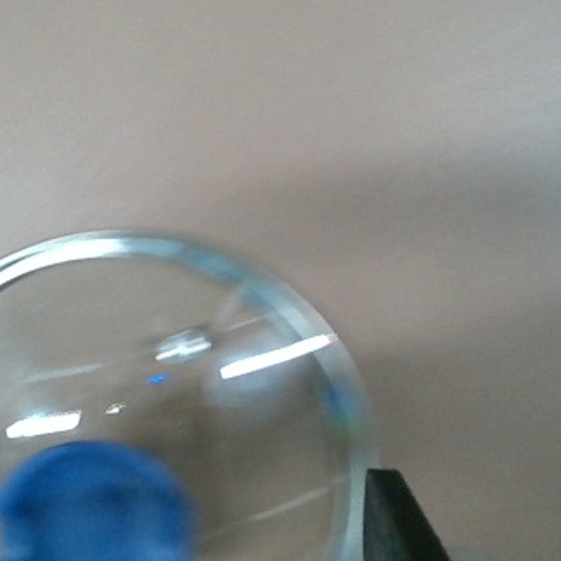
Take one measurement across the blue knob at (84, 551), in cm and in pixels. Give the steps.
Real size ≈ 5.2 cm
Endpoints: (0, 551), (191, 551)
Apparent size = 191 − 0 = 191 px
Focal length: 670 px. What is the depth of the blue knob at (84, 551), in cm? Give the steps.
Depth = focal length × real size / apparent size = 670 × 5.2 / 191 = 18.2 cm
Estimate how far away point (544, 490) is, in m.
0.230
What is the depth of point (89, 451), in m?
0.179
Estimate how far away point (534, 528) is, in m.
0.231
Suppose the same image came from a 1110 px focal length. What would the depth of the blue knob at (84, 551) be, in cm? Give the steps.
Depth = focal length × real size / apparent size = 1110 × 5.2 / 191 = 30.2 cm
